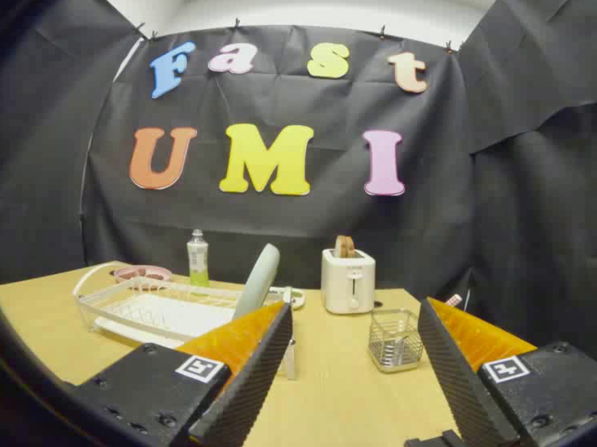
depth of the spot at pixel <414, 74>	94.3 centimetres
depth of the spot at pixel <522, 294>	56.1 centimetres
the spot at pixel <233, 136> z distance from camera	96.3 centimetres
